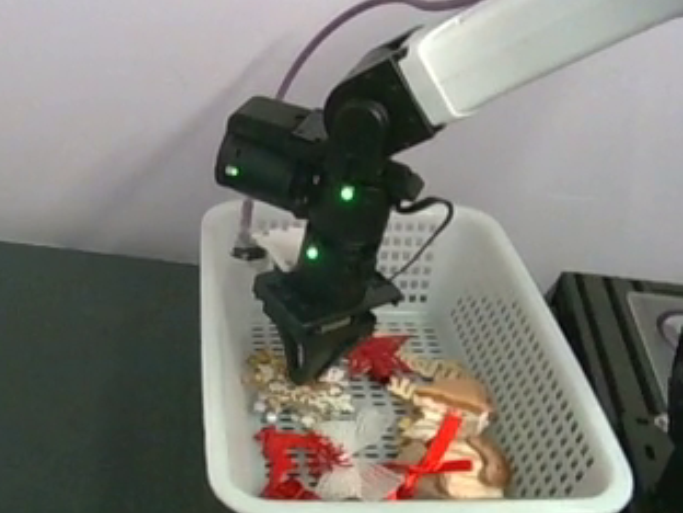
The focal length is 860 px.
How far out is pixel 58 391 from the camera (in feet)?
2.247

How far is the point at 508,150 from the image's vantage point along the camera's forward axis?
0.853 meters

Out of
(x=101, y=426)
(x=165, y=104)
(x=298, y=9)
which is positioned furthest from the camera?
(x=165, y=104)

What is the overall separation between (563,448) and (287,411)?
0.210 m

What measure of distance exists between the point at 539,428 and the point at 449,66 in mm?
277

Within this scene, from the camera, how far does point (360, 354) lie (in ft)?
2.492

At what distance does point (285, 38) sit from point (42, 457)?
42.8 cm

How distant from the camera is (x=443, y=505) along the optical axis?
0.512 metres

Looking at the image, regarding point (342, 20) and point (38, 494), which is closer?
point (38, 494)

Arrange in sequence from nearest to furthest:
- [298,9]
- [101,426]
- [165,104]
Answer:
[101,426], [298,9], [165,104]

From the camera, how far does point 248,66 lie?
814 millimetres

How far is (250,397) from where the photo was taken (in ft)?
2.292

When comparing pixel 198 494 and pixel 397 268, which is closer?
pixel 198 494

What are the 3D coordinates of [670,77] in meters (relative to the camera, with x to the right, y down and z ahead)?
(0.291, -0.159, 0.810)

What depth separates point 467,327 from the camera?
2.555 feet

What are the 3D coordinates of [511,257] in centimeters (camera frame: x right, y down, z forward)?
(14.0, 0.1, 74.4)

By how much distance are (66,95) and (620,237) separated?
0.573 m

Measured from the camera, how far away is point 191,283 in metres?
0.828

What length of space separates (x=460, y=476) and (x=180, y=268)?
0.355 m

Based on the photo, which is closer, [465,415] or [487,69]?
[487,69]

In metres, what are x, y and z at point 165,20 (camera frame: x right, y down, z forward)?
(-0.164, -0.218, 0.791)

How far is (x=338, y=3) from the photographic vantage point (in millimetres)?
780

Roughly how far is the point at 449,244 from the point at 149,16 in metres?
0.347
